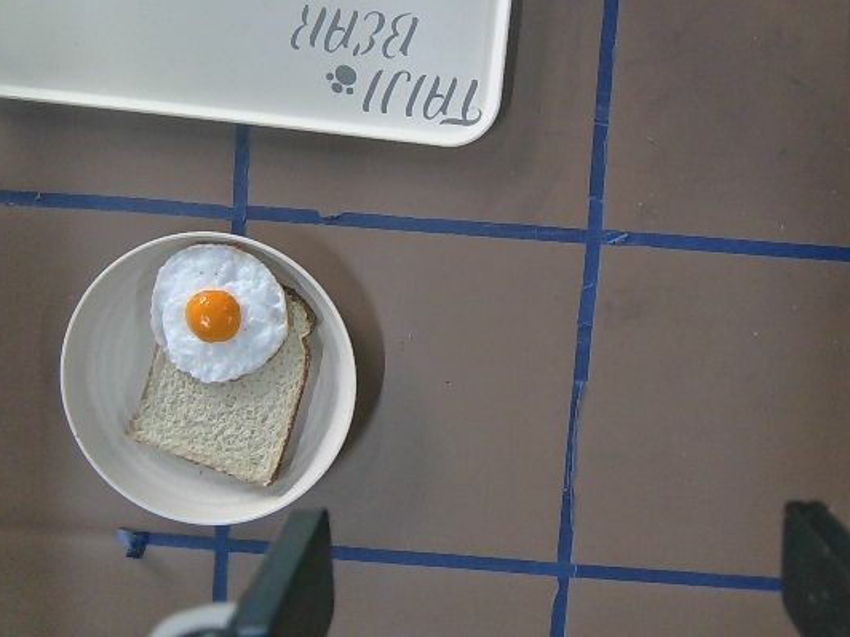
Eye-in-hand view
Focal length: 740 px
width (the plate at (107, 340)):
19.6 cm
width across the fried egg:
9.1 cm
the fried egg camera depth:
48.0 cm
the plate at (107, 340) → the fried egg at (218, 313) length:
9.3 cm
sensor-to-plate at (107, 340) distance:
50.9 cm
